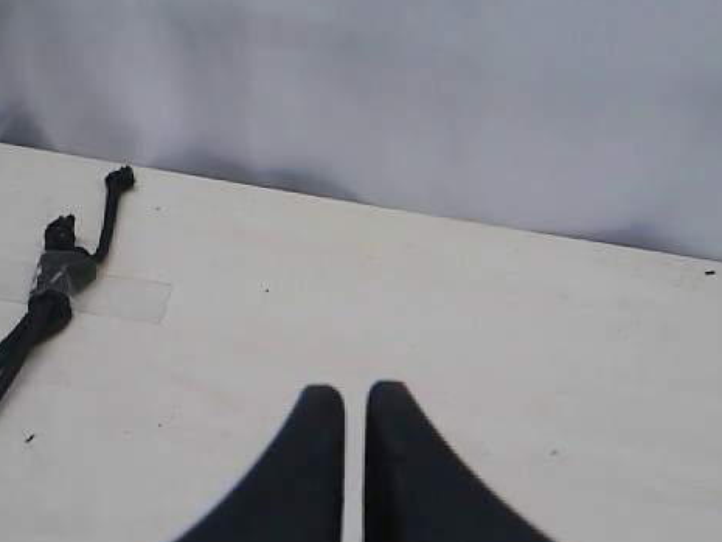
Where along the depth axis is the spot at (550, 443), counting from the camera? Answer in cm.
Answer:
40.2 centimetres from the camera.
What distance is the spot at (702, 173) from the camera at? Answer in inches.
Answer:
Looks like 18.5 inches.
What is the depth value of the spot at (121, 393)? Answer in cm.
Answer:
39.8 centimetres, roughly.
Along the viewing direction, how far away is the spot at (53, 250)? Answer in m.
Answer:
It's roughly 0.443 metres from the lens.
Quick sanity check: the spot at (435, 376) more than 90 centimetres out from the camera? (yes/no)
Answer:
no
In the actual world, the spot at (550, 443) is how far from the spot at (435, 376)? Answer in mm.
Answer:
Roughly 68 millimetres.
